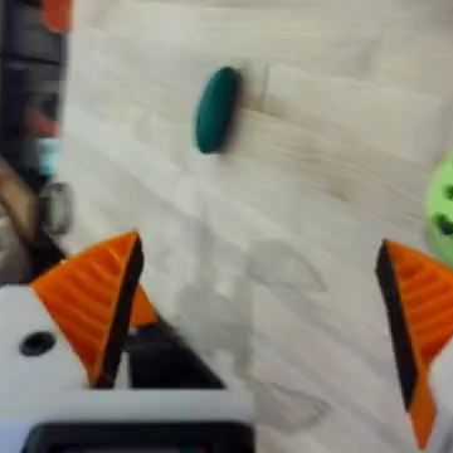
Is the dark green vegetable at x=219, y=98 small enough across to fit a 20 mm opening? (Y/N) N
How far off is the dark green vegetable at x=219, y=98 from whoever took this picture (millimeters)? It's 458 mm away.
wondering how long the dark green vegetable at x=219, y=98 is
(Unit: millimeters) My estimate is 89 mm.
